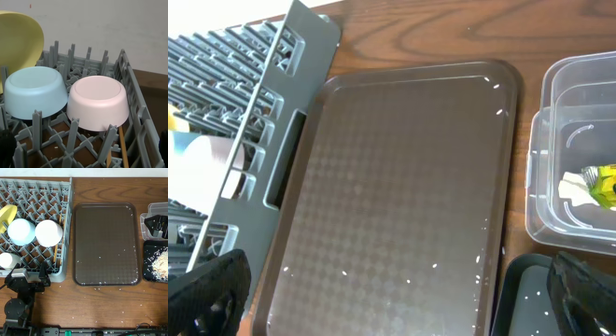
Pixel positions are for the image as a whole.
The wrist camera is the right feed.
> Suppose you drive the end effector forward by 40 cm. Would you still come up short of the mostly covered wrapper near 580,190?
Nope.
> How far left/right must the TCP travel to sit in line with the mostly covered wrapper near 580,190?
For the mostly covered wrapper near 580,190: 16.1 cm right.
